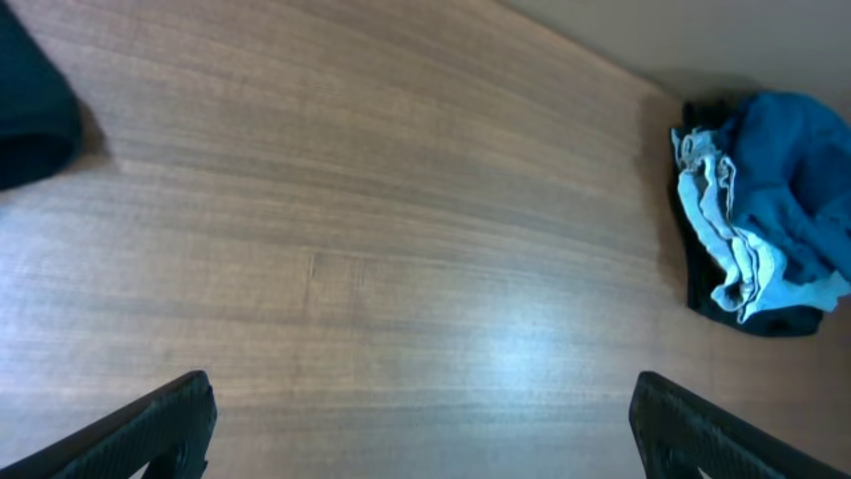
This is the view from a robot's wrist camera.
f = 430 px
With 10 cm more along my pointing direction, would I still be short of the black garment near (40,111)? Yep.
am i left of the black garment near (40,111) Nope.
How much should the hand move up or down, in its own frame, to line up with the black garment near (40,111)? Up 3.5 cm.
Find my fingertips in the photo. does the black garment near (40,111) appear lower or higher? Higher.
